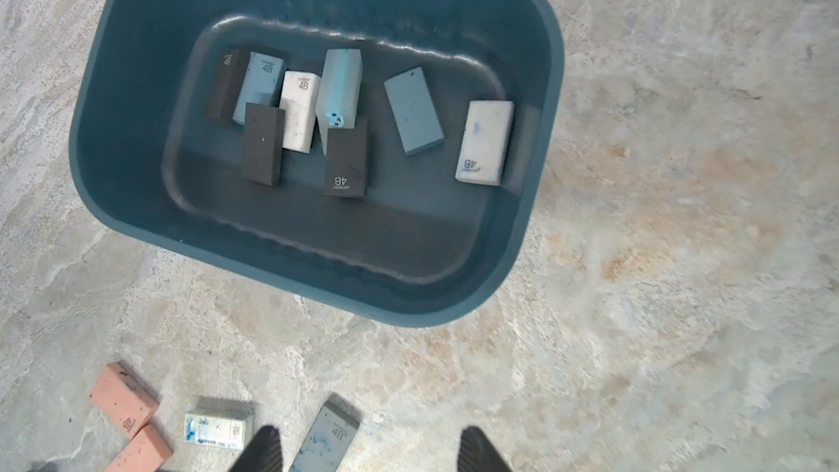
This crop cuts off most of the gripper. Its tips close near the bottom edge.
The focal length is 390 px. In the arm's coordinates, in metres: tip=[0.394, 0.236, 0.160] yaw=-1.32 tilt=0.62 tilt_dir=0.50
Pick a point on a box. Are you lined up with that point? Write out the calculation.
Box: at (305, 239)
Where the gripper would land if lowered straight down: (416, 351)
Error right in the picture: about -0.069 m
Error up in the picture: about 0.063 m
Picture right, in the arm's axes = (cos(yaw), sin(yaw)) = (cos(-1.32), sin(-1.32)) = (0.248, -0.969)
Picture up, in the arm's axes = (-sin(yaw), cos(yaw)) = (0.969, 0.248)
Move = error right * picture right + error up * picture up = -0.069 * (0.248, -0.969) + 0.063 * (0.969, 0.248) = (0.044, 0.082) m
Target = tip + move = (0.394, 0.236) + (0.044, 0.082) = (0.438, 0.318) m
Distance to move = sqrt(0.044^2 + 0.082^2) = 0.093 m
Lined up (within 0.02 m)? 0.093 >= 0.02, so no
